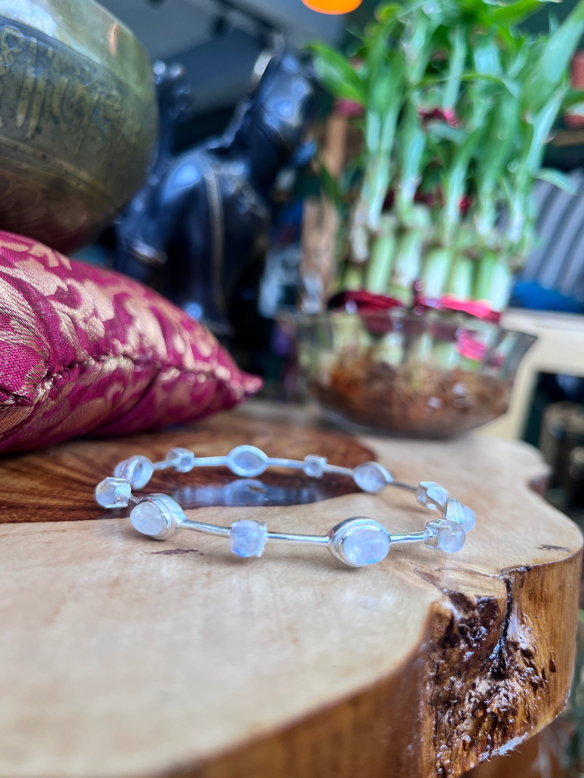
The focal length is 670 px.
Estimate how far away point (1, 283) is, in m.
0.14
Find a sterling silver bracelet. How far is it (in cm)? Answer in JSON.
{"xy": [254, 533], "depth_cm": 11.3}
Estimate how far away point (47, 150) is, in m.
0.16
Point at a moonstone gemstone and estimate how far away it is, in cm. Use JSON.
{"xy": [157, 516], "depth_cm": 11.8}
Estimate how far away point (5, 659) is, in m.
0.09
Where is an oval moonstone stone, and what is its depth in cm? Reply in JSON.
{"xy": [365, 545], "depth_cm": 11.3}
